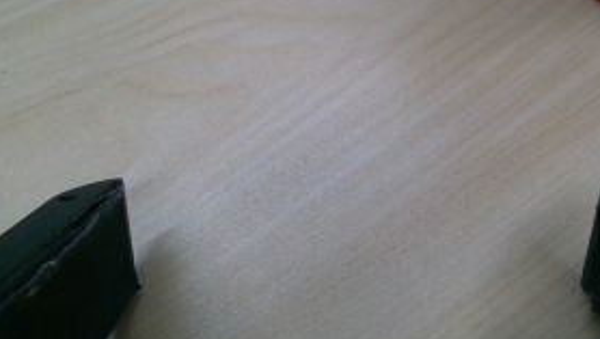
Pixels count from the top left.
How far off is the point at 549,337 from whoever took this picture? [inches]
4.8

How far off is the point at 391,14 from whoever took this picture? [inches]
6.8

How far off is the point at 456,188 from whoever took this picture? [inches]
5.6

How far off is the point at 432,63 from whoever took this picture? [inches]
6.4

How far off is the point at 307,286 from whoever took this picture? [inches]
5.2

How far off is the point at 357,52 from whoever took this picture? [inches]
6.5

